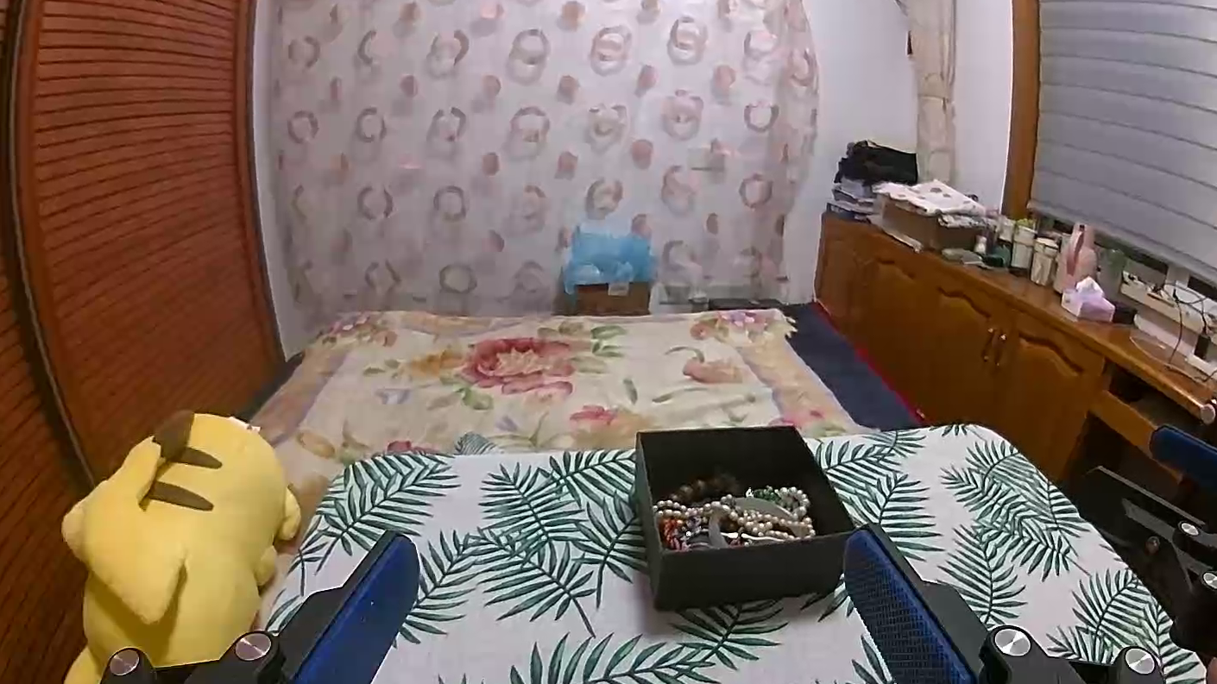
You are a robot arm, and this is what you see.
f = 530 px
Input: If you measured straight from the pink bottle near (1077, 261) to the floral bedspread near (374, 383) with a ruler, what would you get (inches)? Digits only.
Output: 77.4
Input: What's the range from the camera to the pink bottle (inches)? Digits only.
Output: 45.7
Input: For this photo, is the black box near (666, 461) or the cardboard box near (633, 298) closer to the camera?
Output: black box
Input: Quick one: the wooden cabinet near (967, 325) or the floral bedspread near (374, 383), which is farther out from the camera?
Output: wooden cabinet
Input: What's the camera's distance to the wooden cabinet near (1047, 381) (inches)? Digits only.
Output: 44.0
